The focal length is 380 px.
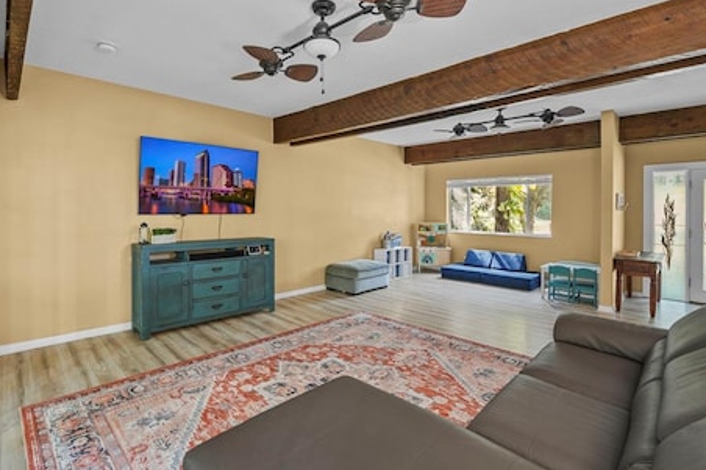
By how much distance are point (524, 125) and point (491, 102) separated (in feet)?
7.08

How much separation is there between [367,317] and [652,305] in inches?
141

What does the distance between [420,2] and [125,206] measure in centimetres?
359

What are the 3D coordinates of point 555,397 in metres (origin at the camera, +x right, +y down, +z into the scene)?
(0.94, 0.76, 2.00)

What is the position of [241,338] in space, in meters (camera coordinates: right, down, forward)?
(-1.18, 1.04, 3.91)

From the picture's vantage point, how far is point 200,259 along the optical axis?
4.19 meters

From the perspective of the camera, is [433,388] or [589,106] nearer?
[433,388]

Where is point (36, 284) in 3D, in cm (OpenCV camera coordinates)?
(-301, 47, 335)

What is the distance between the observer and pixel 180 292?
156 inches

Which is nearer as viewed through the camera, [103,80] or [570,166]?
[103,80]

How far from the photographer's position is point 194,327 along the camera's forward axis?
4.16 m

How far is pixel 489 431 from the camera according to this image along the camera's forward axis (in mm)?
1725

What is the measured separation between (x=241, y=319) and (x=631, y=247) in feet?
19.2

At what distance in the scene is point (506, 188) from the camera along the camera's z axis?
7.83 meters

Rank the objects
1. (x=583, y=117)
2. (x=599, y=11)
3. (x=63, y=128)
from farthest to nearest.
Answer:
(x=583, y=117) > (x=63, y=128) > (x=599, y=11)

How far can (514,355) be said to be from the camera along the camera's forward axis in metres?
3.72

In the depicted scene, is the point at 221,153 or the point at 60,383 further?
the point at 221,153

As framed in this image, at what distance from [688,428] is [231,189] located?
4517 millimetres

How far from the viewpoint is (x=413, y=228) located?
8.56m

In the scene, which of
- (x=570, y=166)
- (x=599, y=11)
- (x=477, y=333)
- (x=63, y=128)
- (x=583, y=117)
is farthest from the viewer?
(x=570, y=166)

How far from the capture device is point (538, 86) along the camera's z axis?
319cm

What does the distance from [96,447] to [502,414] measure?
215 centimetres

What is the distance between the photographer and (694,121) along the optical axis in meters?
5.19
